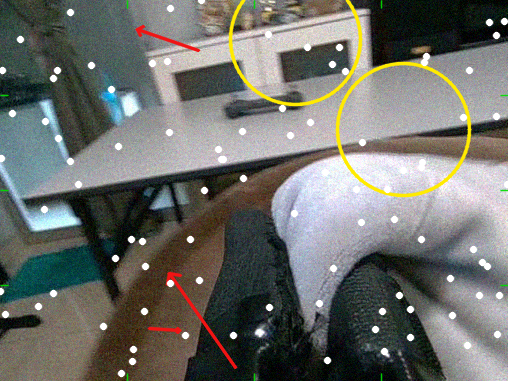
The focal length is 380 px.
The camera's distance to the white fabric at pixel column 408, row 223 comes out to 69 mm.
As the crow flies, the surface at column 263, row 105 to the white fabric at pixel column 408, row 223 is 875 mm.
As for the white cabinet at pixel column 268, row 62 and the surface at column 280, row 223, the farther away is the white cabinet at pixel column 268, row 62.
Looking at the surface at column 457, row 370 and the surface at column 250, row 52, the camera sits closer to the surface at column 457, row 370.
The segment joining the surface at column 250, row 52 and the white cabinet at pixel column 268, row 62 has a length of 63 mm.
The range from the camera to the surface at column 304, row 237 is 68 mm.
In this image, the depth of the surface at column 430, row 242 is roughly 74 mm.
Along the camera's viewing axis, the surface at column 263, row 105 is 919 mm out.
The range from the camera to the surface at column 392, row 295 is 61 mm.
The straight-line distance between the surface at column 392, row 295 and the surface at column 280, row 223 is 26 mm.
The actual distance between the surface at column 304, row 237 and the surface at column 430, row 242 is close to 27 mm.
